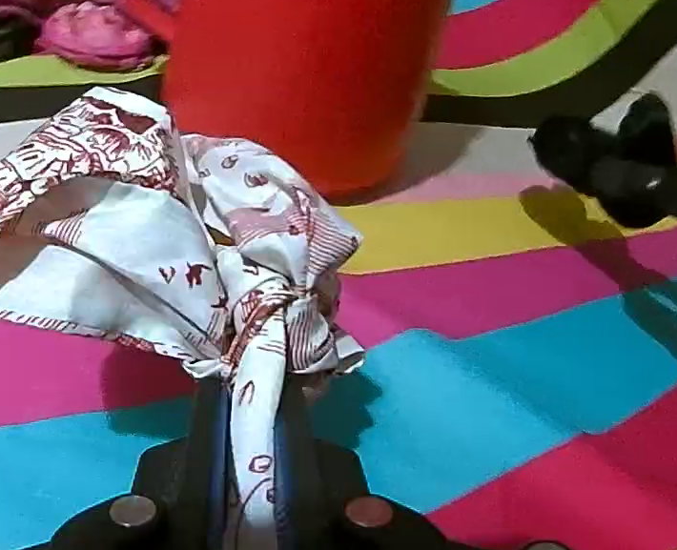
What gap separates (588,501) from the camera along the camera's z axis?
0.658 feet

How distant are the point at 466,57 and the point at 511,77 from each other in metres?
0.045

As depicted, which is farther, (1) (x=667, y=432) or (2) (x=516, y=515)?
(1) (x=667, y=432)

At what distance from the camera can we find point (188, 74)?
26.1cm

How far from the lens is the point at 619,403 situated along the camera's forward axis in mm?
252

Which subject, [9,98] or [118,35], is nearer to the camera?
[9,98]

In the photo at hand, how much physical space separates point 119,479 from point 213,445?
0.272 feet

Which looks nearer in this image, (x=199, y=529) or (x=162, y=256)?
(x=199, y=529)

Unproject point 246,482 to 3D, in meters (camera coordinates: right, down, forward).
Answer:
(-0.016, 0.039, 0.103)

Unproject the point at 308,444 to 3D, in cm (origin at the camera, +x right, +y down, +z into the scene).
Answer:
(-0.5, 2.9, 9.7)

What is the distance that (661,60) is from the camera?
442 mm

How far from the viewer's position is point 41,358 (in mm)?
174

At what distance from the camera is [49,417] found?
6.33 inches

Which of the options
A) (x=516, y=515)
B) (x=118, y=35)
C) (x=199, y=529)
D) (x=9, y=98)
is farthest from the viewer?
(x=118, y=35)

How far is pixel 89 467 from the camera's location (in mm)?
155

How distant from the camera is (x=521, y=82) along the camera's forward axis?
0.494 meters

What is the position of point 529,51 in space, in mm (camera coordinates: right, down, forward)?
(186, -204, 507)

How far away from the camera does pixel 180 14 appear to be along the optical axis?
257 mm

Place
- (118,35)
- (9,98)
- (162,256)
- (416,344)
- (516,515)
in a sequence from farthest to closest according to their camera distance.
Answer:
(118,35) → (9,98) → (416,344) → (516,515) → (162,256)

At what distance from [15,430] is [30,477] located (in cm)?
1.7

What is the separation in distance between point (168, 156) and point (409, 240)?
7.07 inches

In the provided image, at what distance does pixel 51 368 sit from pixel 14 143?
0.133 m

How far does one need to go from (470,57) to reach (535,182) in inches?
6.99
